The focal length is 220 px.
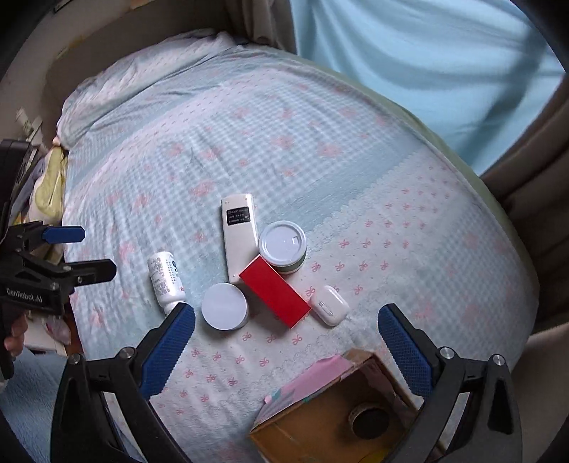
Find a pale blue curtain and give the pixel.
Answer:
(427, 64)

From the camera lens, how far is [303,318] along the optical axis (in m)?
0.282

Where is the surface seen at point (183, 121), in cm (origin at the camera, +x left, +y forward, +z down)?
(25.8, 45.3, -30.5)

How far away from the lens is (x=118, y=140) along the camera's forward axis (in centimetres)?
45.3

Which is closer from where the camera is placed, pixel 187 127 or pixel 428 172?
pixel 428 172

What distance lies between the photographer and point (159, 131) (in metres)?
0.445

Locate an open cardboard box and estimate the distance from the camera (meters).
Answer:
(331, 410), 0.227 meters

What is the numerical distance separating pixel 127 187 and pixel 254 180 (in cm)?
29.5

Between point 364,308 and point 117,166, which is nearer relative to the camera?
point 364,308

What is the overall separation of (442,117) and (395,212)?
1.946ft

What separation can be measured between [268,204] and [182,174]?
19.2 centimetres

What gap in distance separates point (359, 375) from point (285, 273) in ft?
0.581

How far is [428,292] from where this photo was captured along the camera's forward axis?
28.6 cm

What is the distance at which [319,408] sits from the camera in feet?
0.750

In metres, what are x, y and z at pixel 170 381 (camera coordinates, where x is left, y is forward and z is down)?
(0.170, 0.242, 0.208)

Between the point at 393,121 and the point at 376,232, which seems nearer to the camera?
the point at 376,232

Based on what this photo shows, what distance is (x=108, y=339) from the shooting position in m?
0.260

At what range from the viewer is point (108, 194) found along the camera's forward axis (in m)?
0.377

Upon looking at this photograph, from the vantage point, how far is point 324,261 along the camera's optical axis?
0.313 m
